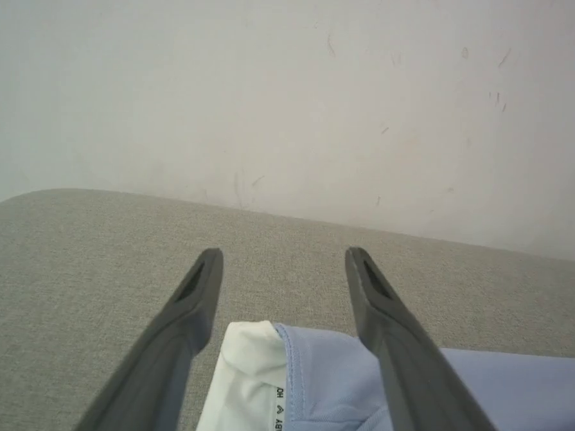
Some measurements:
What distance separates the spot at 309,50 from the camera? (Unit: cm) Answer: 46.8 cm
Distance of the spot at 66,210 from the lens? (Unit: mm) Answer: 383 mm
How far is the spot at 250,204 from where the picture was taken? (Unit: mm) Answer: 607 mm
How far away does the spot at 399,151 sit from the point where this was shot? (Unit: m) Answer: 0.539 m
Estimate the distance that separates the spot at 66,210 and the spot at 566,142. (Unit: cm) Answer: 76.9 cm
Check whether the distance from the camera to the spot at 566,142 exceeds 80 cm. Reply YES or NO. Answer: NO
